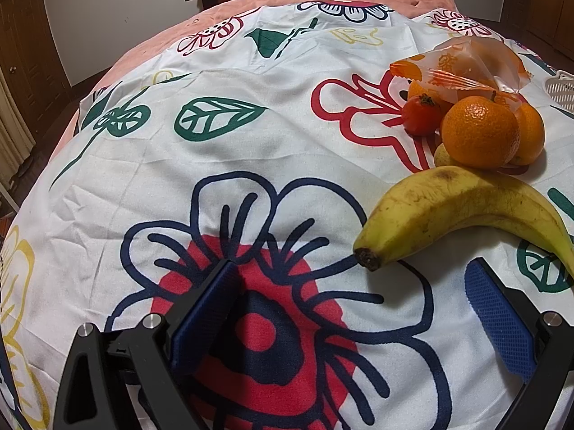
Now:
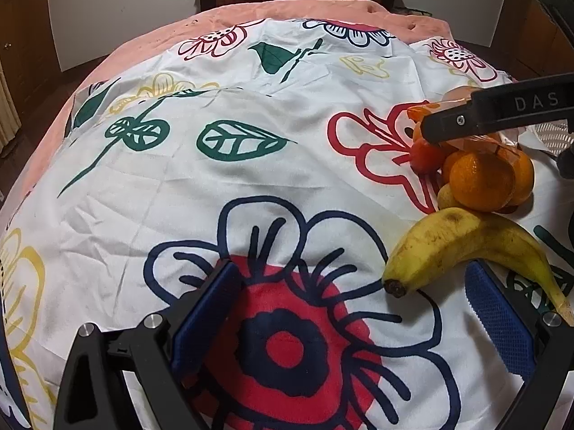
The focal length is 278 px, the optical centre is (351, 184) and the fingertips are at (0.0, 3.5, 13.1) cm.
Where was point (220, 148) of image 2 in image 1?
[194, 128]
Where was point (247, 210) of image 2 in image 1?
[218, 188]
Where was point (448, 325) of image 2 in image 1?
[441, 307]
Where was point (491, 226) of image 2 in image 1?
[494, 185]
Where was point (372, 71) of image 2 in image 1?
[364, 40]
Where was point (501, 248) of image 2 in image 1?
[508, 212]
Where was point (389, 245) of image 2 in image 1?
[368, 212]
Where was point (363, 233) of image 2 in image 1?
[339, 200]
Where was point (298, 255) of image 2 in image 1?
[266, 230]
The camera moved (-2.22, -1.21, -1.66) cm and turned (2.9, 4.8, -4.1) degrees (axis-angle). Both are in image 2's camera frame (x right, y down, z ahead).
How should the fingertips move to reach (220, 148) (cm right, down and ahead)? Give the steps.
Same point in image 1: (194, 128)
Lens distortion: too large to triangulate
Depth by eye ≈ 14.9 cm
Right of the camera ≈ -7.6 cm
Down from the camera ≈ -2.1 cm
From the fingertips = (right, down, depth) - fingertips = (-7.6, -2.1, 14.9) - (0.0, 3.5, 13.1) = (-7.6, -5.6, 1.8) cm
Between the fingers? no
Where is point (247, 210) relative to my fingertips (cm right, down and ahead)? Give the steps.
Same point in image 1: (218, 188)
Lens distortion: too large to triangulate
Depth by eye ≈ 13.1 cm
Right of the camera ≈ -5.2 cm
Down from the camera ≈ 1.3 cm
From the fingertips = (right, down, depth) - fingertips = (-5.2, 1.3, 13.1) - (0.0, 3.5, 13.1) = (-5.2, -2.2, 0.0) cm
Between the fingers? no
